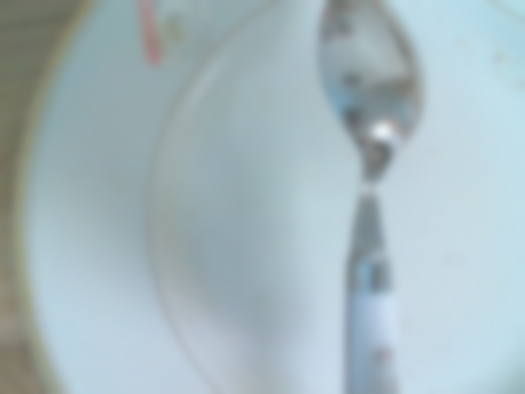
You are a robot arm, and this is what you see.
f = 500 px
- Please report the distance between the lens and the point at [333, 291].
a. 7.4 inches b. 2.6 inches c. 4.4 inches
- a
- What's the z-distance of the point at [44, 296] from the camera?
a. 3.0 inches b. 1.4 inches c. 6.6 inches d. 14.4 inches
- c
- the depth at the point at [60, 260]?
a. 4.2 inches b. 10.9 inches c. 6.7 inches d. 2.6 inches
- c
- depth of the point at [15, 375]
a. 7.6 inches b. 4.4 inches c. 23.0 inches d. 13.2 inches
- a
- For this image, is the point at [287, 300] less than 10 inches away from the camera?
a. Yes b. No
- a
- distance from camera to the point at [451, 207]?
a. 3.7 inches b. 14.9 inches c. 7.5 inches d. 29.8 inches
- c
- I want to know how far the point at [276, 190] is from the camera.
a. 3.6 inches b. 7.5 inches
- b
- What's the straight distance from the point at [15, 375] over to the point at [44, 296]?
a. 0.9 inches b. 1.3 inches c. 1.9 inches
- c
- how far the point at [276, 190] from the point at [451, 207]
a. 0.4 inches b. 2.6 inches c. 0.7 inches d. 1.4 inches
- b
